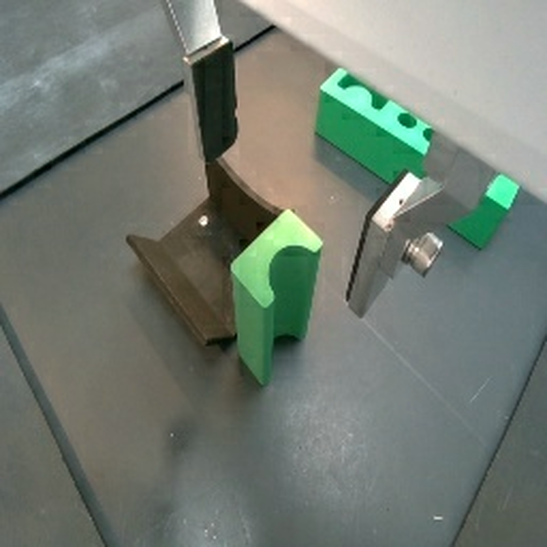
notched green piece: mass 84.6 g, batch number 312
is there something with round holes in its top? yes, the block at the back
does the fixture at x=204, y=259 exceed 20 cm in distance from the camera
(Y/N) Y
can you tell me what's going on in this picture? a gripper with two metal fingers is reaching down over a grey surface. between the fingers there's an upright green piece with a curved notch, next to a dark angled fixture. another green block with round holes sits further back, partly hidden by the gripper.
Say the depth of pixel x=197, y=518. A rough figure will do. 25 cm
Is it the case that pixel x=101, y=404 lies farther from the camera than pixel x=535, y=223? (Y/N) N
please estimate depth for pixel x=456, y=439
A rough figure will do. 28 cm
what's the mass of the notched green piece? the notched green piece has a mass of 84.6 g.
